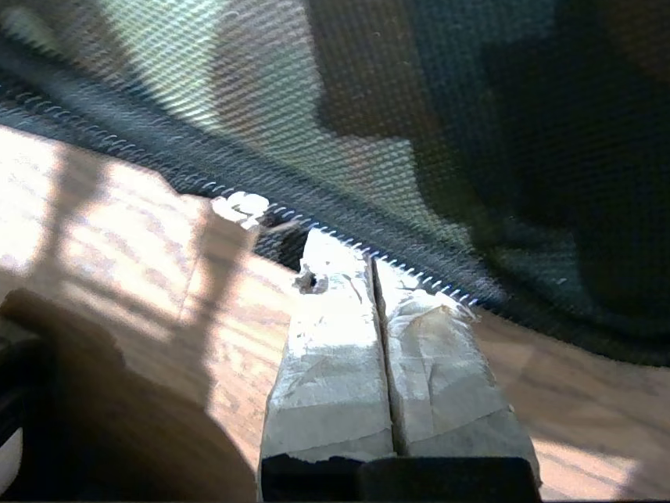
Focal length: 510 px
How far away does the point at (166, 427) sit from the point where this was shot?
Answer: Roughly 14 inches.
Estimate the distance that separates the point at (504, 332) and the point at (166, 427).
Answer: That's roughly 9 inches.
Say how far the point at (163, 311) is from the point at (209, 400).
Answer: Straight line: 3 inches.
